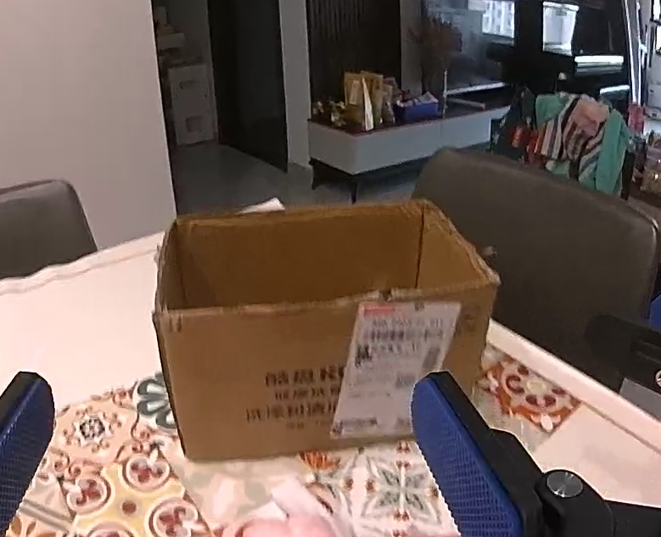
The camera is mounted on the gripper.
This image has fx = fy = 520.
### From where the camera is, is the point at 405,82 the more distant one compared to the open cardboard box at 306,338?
Yep

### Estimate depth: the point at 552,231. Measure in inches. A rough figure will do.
~23 in

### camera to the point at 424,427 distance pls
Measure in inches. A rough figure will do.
~5 in

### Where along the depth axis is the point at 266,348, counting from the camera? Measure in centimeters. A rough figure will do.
~34 cm

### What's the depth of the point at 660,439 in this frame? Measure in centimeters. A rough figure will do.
~40 cm

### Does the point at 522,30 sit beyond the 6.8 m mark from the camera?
Nope

